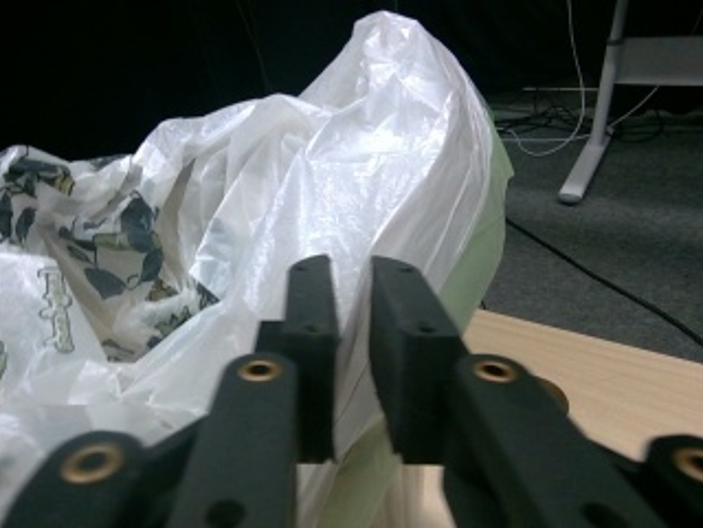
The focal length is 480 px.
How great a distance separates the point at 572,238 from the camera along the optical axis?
59.19 inches

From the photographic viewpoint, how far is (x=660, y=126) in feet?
6.267

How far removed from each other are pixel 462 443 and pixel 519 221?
64.21 inches

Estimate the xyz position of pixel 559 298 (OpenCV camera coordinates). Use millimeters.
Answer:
(554, 92, 1337)

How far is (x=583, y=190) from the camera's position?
1626mm

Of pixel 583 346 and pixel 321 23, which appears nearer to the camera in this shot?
pixel 583 346

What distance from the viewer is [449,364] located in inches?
3.01

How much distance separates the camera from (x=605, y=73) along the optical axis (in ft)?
5.438

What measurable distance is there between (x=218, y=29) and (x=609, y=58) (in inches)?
49.40

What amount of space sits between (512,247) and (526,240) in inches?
2.01

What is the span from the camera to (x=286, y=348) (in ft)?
0.252

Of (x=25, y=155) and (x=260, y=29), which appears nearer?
(x=25, y=155)

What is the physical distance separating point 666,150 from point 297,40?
1349 millimetres

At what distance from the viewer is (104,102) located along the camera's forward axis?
1234 millimetres

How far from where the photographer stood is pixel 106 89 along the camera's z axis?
1230 millimetres

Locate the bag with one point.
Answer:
[207, 221]

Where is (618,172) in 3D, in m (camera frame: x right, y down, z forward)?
(0.916, -0.315, 1.729)

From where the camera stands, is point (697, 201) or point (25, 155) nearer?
point (25, 155)
